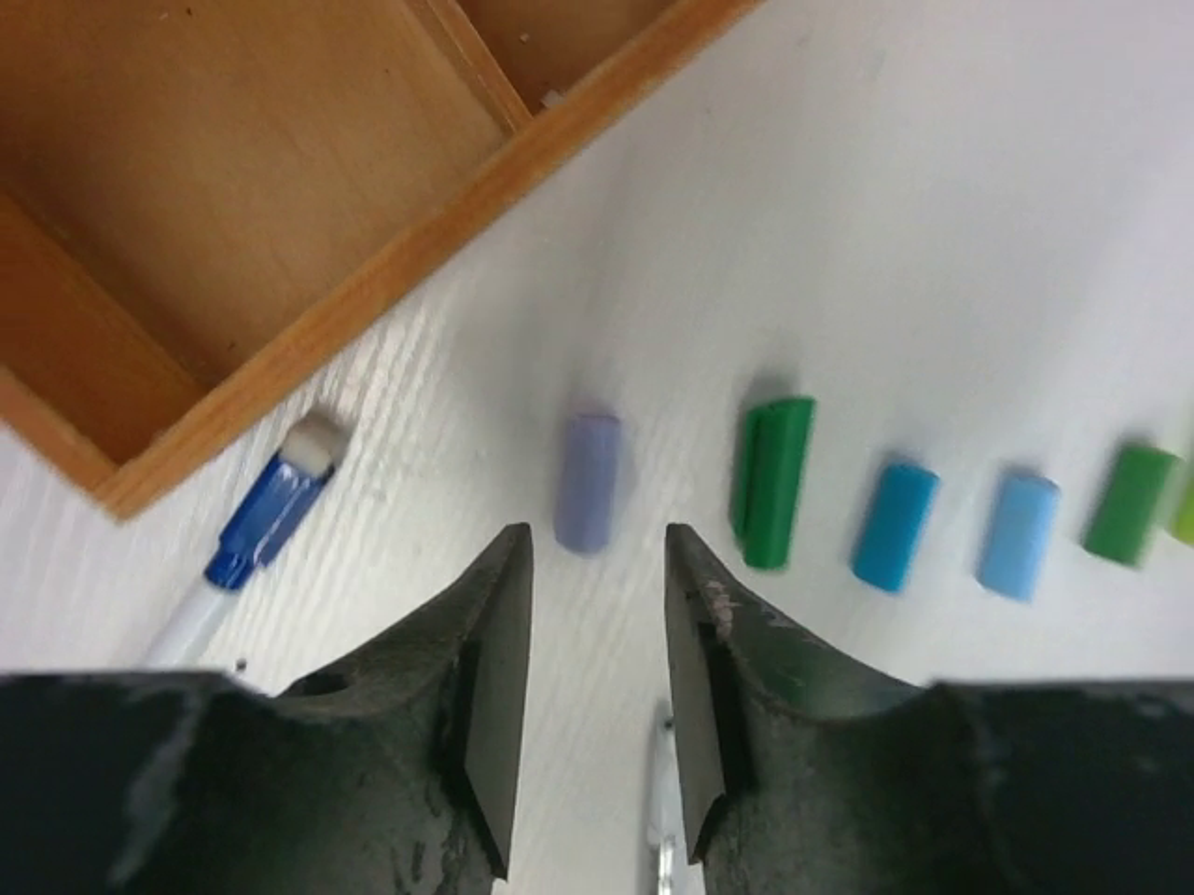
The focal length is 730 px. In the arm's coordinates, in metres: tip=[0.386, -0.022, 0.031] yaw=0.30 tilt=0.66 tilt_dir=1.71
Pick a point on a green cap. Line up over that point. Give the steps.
Green cap: pixel (777, 429)
Going straight down, the gripper lands at: (589, 516)
Error right in the picture ≈ 0.042 m
Error up in the picture ≈ 0.020 m
Picture right, in the arm's axes = (cos(yaw), sin(yaw)) = (cos(0.30), sin(0.30)) = (0.955, 0.296)
Picture up, in the arm's axes = (-sin(yaw), cos(yaw)) = (-0.296, 0.955)
Move = error right × picture right + error up × picture up = 0.042 × (0.955, 0.296) + 0.020 × (-0.296, 0.955) = (0.034, 0.032) m
Goal = tip + move = (0.386, -0.022) + (0.034, 0.032) = (0.420, 0.010) m
Length of the move = √(0.034² + 0.032²) = 0.047 m
Lined up to begin with (within 0.02 m)? 0.047 ≥ 0.02, so no
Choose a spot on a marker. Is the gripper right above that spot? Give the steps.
Marker: pixel (295, 474)
Going straight down, the gripper lands at: (589, 516)
Error right in the picture ≈ -0.060 m
Error up in the picture ≈ 0.015 m
Picture right, in the arm's axes = (cos(yaw), sin(yaw)) = (cos(0.30), sin(0.30)) = (0.955, 0.296)
Picture up, in the arm's axes = (-sin(yaw), cos(yaw)) = (-0.296, 0.955)
Move = error right × picture right + error up × picture up = -0.060 × (0.955, 0.296) + 0.015 × (-0.296, 0.955) = (-0.062, -0.003) m
Goal = tip + move = (0.386, -0.022) + (-0.062, -0.003) = (0.324, -0.025) m
Length of the move = √((-0.062)² + (-0.003)²) = 0.062 m
Lined up (within 0.02 m)? 0.062 ≥ 0.02, so no
